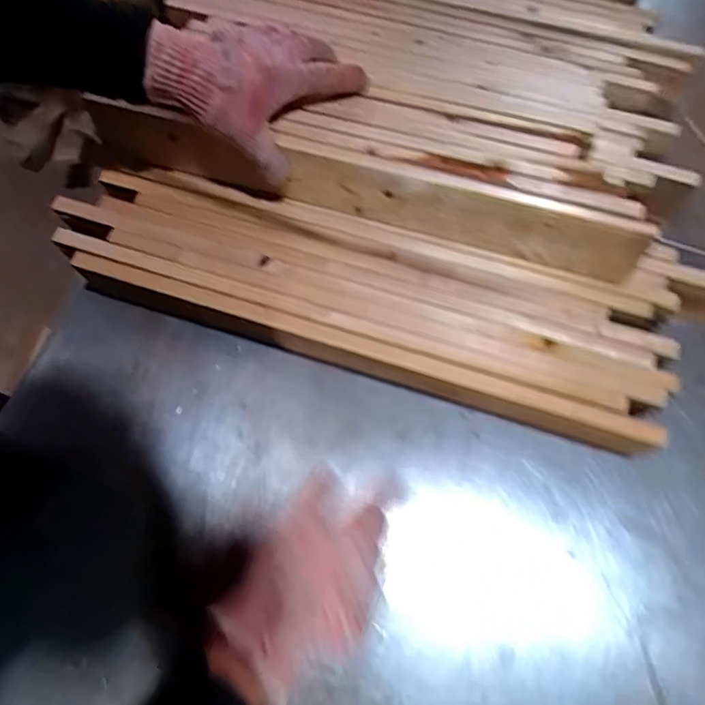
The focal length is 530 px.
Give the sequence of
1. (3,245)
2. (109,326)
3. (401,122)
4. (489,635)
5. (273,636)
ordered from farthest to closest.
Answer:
(3,245), (109,326), (401,122), (489,635), (273,636)

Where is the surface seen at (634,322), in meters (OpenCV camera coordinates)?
(0.237, -0.025, 0.446)

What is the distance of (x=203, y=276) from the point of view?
0.472 meters

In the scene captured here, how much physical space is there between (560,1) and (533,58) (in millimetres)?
106

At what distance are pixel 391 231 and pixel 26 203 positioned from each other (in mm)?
1632

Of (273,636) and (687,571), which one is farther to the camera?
(687,571)

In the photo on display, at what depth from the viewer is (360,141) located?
45.0cm

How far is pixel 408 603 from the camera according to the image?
0.425m

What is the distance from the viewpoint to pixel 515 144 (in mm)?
441

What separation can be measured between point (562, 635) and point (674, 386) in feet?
0.710

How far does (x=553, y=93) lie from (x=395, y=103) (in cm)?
17.9

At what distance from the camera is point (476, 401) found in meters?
0.454

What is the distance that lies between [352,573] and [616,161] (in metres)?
0.449

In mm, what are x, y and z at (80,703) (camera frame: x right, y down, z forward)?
(-200, 258, 391)

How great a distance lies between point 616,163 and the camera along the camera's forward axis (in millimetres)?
512

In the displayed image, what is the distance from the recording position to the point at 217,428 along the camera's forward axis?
47.9 cm

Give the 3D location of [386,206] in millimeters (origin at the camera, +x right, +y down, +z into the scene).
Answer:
(30, -129, 469)

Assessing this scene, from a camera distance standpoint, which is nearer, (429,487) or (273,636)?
(273,636)

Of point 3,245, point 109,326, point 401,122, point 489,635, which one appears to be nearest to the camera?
point 489,635

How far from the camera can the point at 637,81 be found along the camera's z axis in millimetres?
559

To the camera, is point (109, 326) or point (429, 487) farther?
point (109, 326)

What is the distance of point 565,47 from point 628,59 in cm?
6.6

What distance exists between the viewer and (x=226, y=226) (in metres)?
0.497
